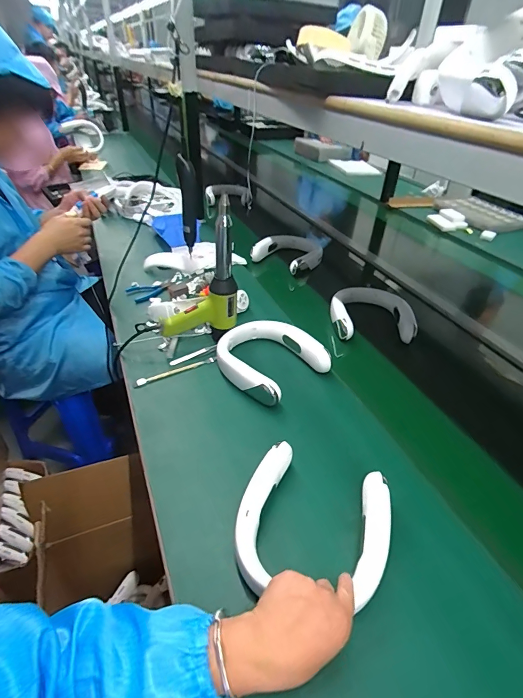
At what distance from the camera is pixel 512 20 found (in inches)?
20.10

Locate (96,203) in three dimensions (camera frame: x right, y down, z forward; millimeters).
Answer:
(-463, -407, 1061)

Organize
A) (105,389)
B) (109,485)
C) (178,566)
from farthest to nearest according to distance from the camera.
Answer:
(105,389)
(109,485)
(178,566)

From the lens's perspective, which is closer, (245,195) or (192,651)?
(192,651)

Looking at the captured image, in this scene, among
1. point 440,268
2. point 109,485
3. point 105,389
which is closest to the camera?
point 109,485

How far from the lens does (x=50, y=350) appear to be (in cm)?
101.7

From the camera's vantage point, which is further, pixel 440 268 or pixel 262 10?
pixel 440 268

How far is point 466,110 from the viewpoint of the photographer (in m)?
0.451

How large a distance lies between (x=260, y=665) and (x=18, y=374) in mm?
1004

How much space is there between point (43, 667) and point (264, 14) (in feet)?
4.231

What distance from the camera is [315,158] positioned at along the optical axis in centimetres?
252.8

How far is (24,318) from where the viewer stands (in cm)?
97.6

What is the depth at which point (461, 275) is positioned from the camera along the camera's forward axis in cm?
257.1

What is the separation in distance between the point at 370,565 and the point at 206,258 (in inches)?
37.27

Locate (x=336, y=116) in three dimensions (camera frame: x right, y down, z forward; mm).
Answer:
(119, -369, 599)

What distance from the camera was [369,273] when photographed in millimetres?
2069

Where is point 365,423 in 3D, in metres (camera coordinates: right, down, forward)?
(0.186, 0.135, 0.663)

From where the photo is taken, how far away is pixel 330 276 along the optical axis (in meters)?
2.154

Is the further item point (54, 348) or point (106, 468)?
point (54, 348)

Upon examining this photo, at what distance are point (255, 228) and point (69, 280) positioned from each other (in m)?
1.293

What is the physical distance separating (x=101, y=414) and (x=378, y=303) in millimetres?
1005

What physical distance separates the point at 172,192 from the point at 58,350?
2.656ft

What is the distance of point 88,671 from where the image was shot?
1.023 feet
